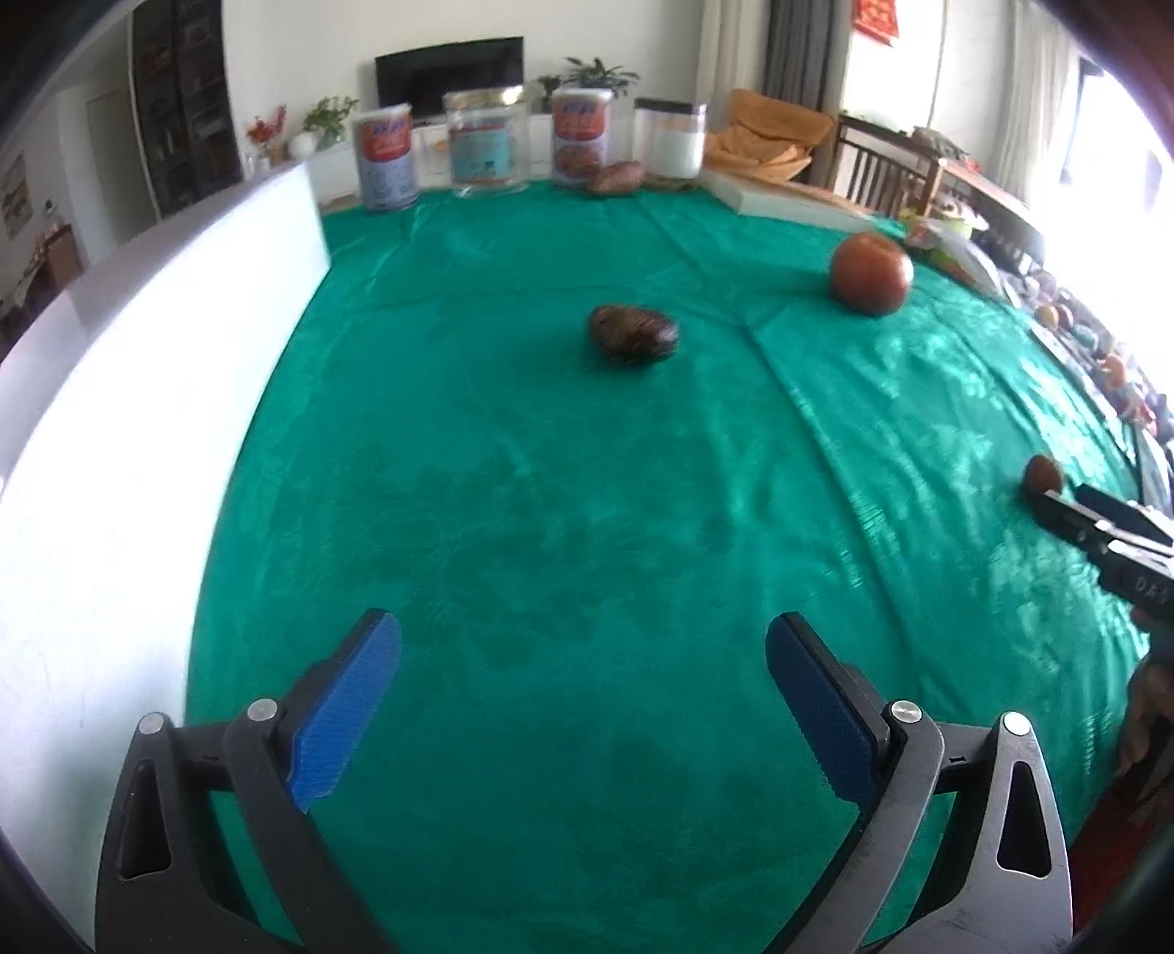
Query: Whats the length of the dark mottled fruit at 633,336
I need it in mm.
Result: Approximately 43 millimetres.
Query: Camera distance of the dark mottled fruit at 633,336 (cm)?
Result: Approximately 20.0 centimetres.
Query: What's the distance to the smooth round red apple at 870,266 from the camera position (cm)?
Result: Approximately 24.8 centimetres.
